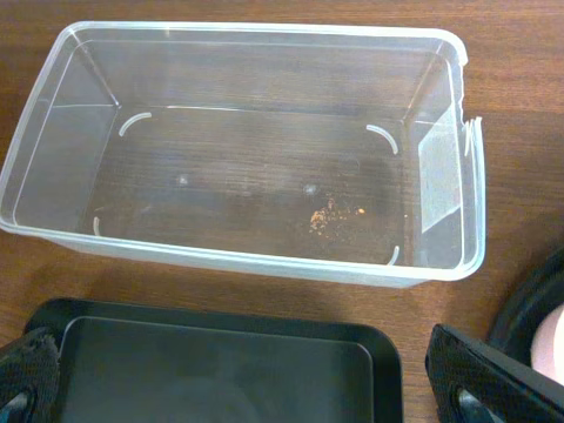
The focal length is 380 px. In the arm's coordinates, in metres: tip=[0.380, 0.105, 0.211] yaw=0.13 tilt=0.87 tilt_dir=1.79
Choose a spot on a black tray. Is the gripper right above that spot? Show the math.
Black tray: at (162, 364)
Spot straight below the gripper: (275, 366)
Offset right in the image: about -0.089 m
Offset up in the image: about 0.001 m
Image right, in the arm's axes = (cos(yaw), sin(yaw)) = (cos(0.13), sin(0.13)) = (0.992, 0.130)
Image up, in the arm's axes = (-sin(yaw), cos(yaw)) = (-0.130, 0.992)
Move = offset right * image right + offset up * image up = -0.089 * (0.992, 0.130) + 0.001 * (-0.130, 0.992) = (-0.088, -0.011) m
Goal = tip + move = (0.380, 0.105) + (-0.088, -0.011) = (0.292, 0.094) m
Length of the move = sqrt((-0.088)^2 + (-0.011)^2) = 0.089 m
Lined up (within 0.02 m)? 0.089 >= 0.02, so no
